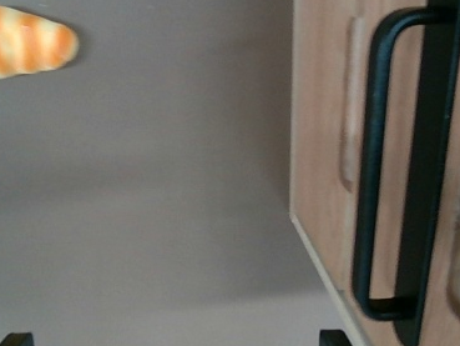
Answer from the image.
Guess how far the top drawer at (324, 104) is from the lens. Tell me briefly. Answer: The depth is 0.396 m.
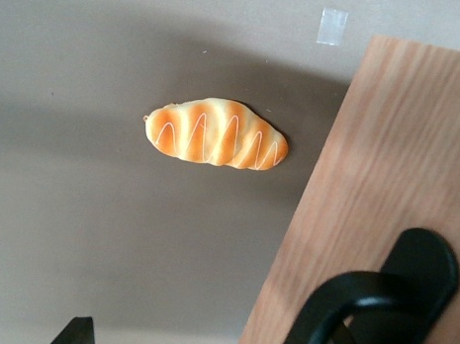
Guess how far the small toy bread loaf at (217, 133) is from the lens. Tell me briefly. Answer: The depth is 0.334 m.
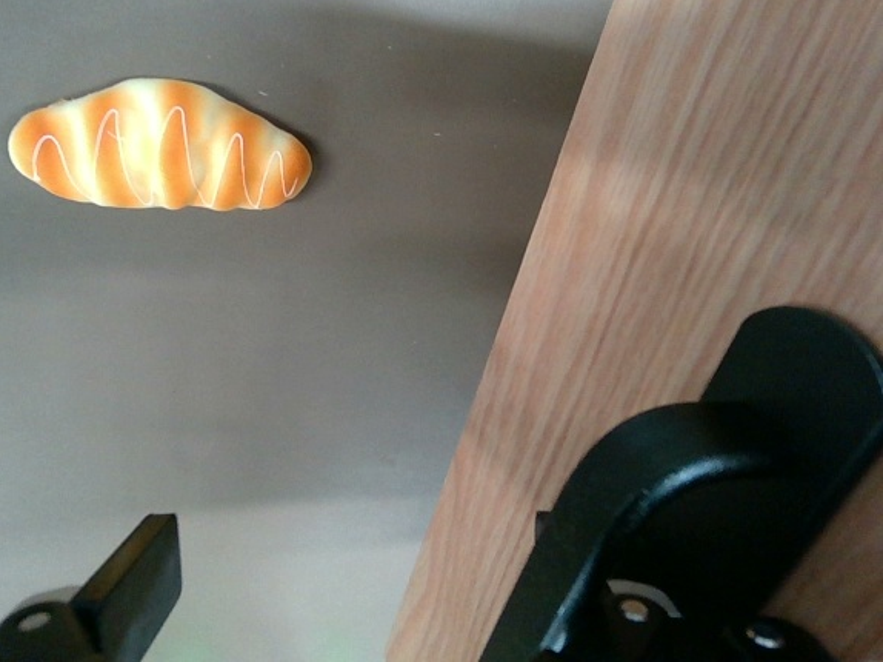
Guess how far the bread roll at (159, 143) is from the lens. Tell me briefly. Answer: The depth is 0.268 m.
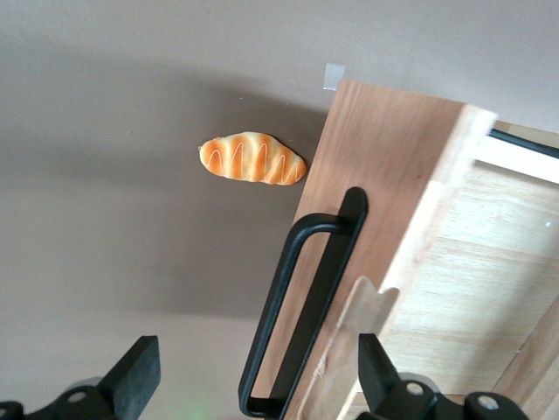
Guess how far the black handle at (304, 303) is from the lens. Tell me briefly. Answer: The depth is 0.246 m.
